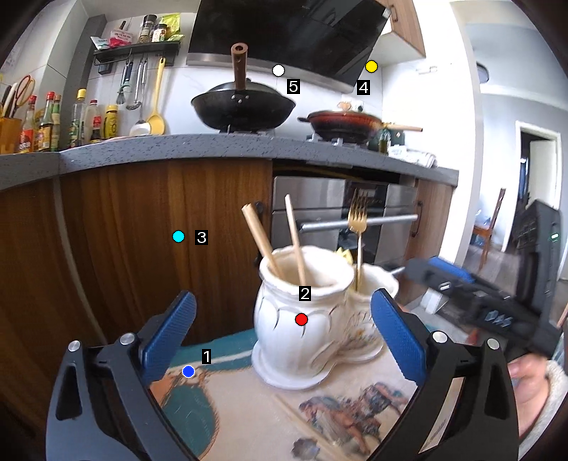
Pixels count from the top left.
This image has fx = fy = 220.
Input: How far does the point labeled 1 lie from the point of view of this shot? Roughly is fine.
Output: Around 211 millimetres
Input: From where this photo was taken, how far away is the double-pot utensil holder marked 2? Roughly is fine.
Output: Around 168 millimetres
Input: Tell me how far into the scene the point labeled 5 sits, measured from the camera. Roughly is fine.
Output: Around 845 millimetres
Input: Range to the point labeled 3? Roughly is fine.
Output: Around 409 millimetres
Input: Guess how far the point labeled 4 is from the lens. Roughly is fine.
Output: Around 1087 millimetres
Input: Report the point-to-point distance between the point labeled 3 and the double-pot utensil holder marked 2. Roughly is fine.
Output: Around 336 millimetres
